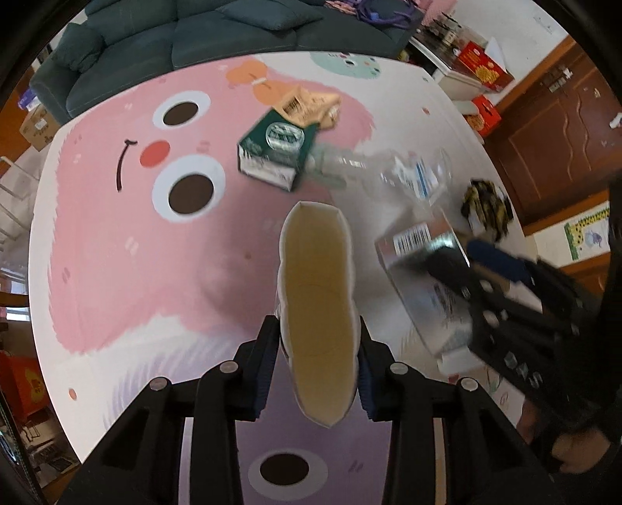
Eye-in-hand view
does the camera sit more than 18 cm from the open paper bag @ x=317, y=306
no
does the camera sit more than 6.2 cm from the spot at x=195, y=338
yes
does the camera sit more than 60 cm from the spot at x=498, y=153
yes
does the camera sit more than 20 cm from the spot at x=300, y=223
no
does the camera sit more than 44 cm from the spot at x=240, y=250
no
